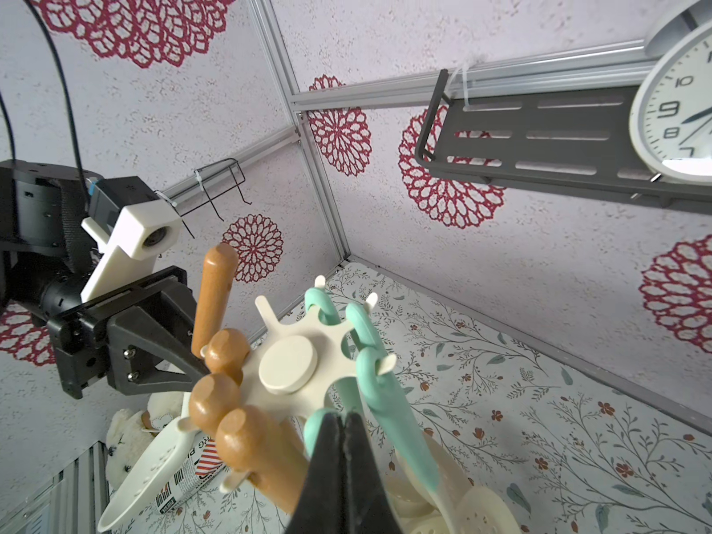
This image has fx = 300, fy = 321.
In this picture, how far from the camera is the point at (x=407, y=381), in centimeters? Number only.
57.0

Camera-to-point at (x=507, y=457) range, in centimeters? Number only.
44.3

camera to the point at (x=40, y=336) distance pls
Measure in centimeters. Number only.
52.9

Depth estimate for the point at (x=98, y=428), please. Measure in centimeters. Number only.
64.4

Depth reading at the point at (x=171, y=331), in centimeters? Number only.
22.8

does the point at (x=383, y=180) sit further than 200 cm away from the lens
No.

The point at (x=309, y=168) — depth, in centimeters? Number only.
79.6

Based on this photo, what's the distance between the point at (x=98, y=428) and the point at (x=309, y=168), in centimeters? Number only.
75.5

